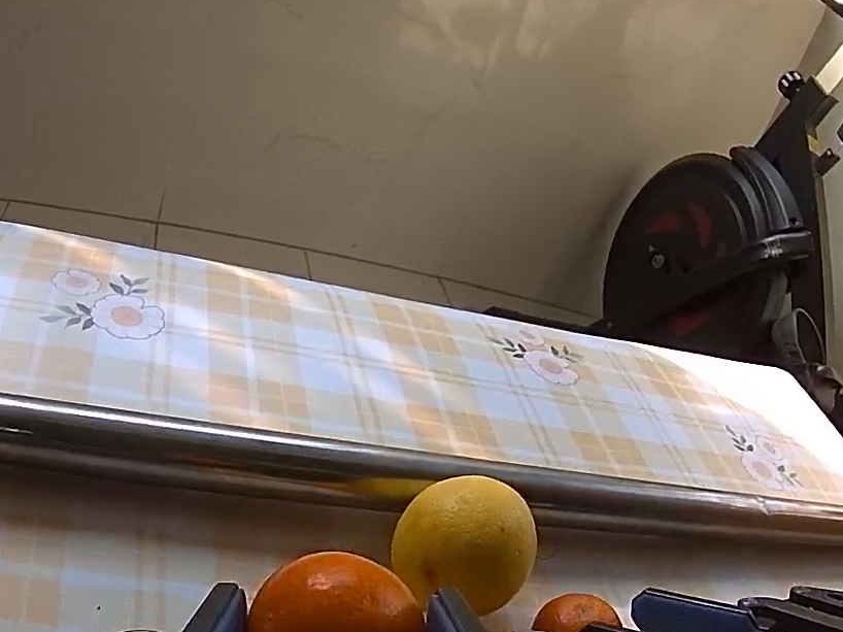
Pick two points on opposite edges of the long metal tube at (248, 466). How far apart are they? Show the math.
True size ≈ 2.7 cm
Opposite edges: (245, 494), (254, 428)
Size in the image = √((254 - 245)² + (494 - 428)²) = 67 px
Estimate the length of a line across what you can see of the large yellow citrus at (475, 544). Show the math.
True size ≈ 5.6 cm
Opposite edges: (396, 526), (534, 558)
Size in the image = √((534 - 396)² + (558 - 526)²) = 142 px
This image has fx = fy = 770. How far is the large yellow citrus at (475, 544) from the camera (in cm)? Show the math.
Depth = focal length · true size / size in the image = 770 · 5.6 / 142 = 30.4 cm
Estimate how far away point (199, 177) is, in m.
1.399
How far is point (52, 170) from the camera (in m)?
1.335
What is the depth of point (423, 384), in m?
0.430
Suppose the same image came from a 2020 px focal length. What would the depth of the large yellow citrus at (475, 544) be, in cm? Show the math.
Depth = focal length · true size / size in the image = 2020 · 5.6 / 142 = 79.7 cm
